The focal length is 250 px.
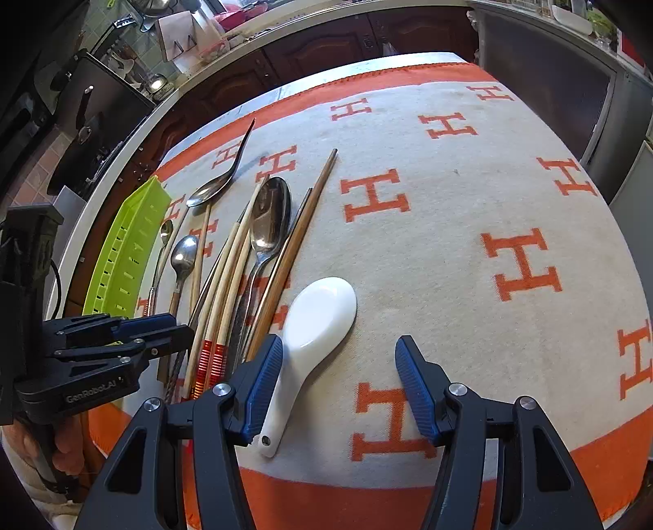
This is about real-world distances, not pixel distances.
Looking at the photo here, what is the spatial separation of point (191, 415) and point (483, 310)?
0.14m

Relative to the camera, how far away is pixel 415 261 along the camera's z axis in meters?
0.15

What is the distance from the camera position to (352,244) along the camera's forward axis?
0.17 metres

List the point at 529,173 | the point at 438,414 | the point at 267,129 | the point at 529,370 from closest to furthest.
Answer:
the point at 438,414 → the point at 529,370 → the point at 529,173 → the point at 267,129

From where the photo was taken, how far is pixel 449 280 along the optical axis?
13.5 cm

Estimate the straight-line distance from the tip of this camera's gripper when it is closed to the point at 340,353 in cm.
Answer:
1.1

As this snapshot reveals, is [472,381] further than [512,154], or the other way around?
[512,154]

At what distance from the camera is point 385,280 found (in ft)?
0.48

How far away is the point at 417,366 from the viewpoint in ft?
0.30

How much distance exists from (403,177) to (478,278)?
96 mm

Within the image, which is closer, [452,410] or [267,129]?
[452,410]

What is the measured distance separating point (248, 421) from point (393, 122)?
26.0 cm

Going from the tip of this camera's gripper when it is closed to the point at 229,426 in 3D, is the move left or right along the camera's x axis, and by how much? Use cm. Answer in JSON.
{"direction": "left", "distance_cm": 3.4}

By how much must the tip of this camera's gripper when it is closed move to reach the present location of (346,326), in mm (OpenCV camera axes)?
(3, -11, 7)

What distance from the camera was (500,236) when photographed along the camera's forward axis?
13.4 cm

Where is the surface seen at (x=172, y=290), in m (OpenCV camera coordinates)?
(-0.169, 0.011, 0.215)

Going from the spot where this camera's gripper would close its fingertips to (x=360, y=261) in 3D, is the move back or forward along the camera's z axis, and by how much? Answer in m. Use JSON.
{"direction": "forward", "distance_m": 0.029}

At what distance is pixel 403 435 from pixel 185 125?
3.462ft

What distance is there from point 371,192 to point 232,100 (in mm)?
915

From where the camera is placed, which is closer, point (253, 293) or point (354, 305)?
point (354, 305)

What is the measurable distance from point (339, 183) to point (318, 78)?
311 millimetres

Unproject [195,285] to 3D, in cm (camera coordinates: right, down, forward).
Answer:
(-12.7, 0.5, 19.8)

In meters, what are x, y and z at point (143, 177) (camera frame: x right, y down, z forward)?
(-0.557, -0.293, 0.508)

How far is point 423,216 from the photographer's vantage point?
0.16 meters

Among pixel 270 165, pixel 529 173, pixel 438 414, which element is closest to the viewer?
pixel 438 414

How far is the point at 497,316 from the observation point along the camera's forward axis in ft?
0.38

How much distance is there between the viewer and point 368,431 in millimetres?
116
